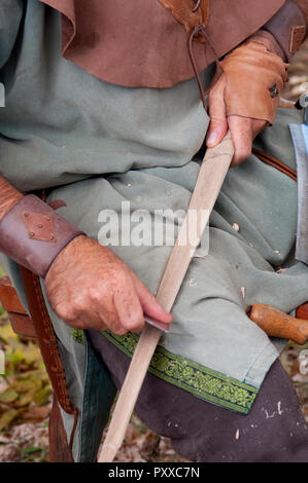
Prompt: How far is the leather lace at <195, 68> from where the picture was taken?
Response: 1.33 m.

